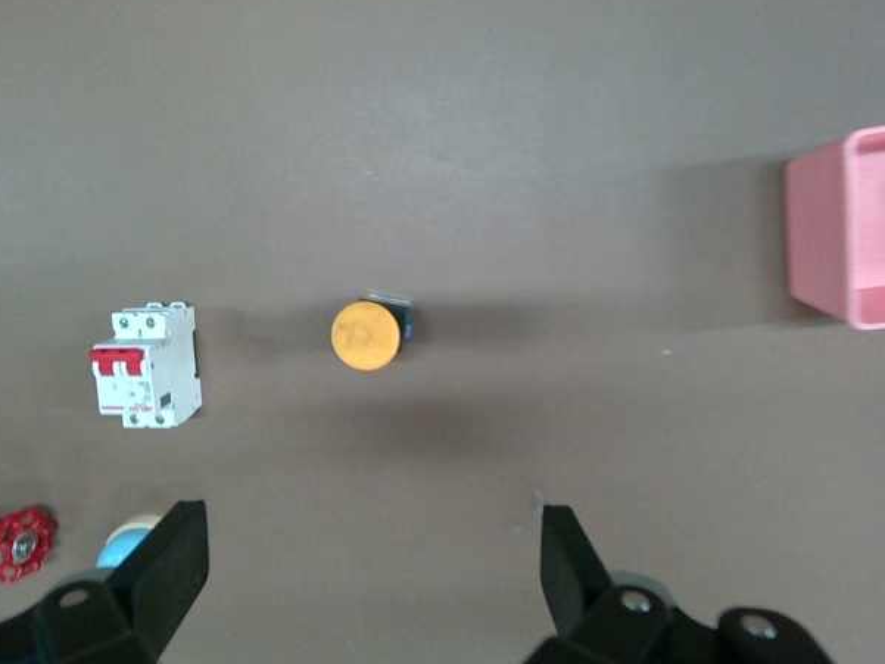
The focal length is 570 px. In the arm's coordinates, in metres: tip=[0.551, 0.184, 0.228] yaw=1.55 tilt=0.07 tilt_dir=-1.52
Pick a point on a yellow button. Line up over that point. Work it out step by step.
Yellow button: at (365, 332)
Going straight down, the gripper lands at: (421, 356)
Offset right in the picture ≈ -0.027 m
Offset up in the picture ≈ 0.030 m
Picture right, in the arm's axes = (cos(yaw), sin(yaw)) = (cos(1.55), sin(1.55)) = (0.021, 1.000)
Picture up, in the arm's axes = (-sin(yaw), cos(yaw)) = (-1.000, 0.021)
Move = offset right × picture right + offset up × picture up = -0.027 × (0.021, 1.000) + 0.030 × (-1.000, 0.021) = (-0.031, -0.026) m
New position = tip + move = (0.551, 0.184) + (-0.031, -0.026) = (0.520, 0.158) m
Length of the move = √((-0.031)² + (-0.026)²) = 0.040 m
Lined up before the move (within 0.02 m)? 0.040 ≥ 0.02, so no
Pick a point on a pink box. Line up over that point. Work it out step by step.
Pink box: at (834, 181)
Going straight down, the gripper lands at: (421, 356)
Offset right in the picture ≈ 0.235 m
Offset up in the picture ≈ 0.110 m
Picture right, in the arm's axes = (cos(yaw), sin(yaw)) = (cos(1.55), sin(1.55)) = (0.021, 1.000)
Picture up, in the arm's axes = (-sin(yaw), cos(yaw)) = (-1.000, 0.021)
Move = offset right × picture right + offset up × picture up = 0.235 × (0.021, 1.000) + 0.110 × (-1.000, 0.021) = (-0.105, 0.237) m
New position = tip + move = (0.551, 0.184) + (-0.105, 0.237) = (0.446, 0.421) m
Length of the move = √((-0.105)² + 0.237²) = 0.259 m
Lined up before the move (within 0.02 m)? 0.259 ≥ 0.02, so no
